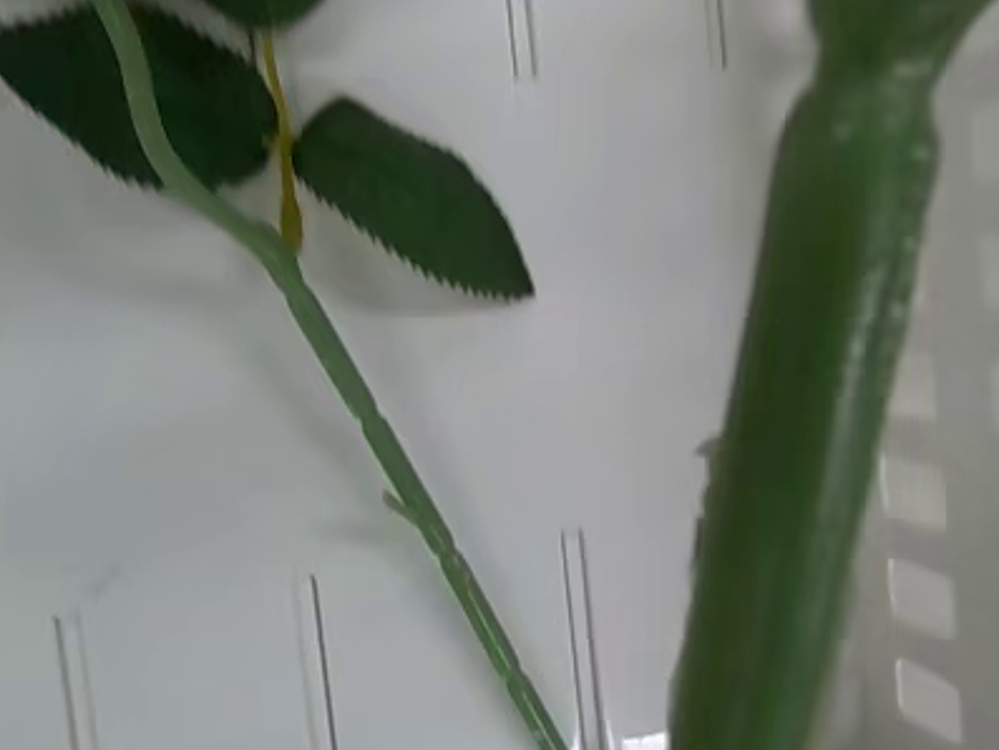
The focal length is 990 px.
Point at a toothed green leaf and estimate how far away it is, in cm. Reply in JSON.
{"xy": [431, 207], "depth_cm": 20.6}
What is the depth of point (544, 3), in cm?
22.3
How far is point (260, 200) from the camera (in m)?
0.20
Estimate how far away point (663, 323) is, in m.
0.23
